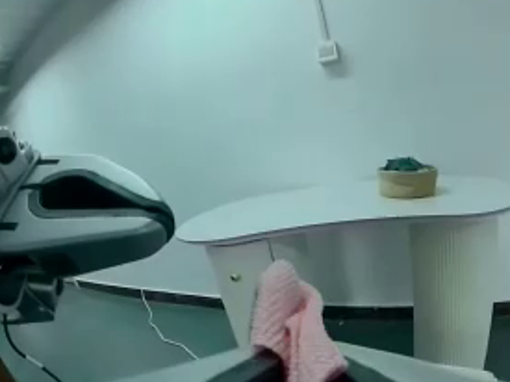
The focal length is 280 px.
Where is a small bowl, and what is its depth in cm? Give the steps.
Location: (405, 178)
Edge pixels: (379, 178), (436, 178)
Apparent size = 436 - 379 = 57 px
Actual size ≈ 18.2 cm
Distance from the camera = focal length × actual size / apparent size = 280 × 18.2 / 57 = 89.4 cm
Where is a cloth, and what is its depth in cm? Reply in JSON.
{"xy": [286, 303], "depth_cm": 11.3}
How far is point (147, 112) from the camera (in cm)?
155.7
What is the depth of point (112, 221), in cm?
14.3
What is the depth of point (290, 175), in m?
1.364
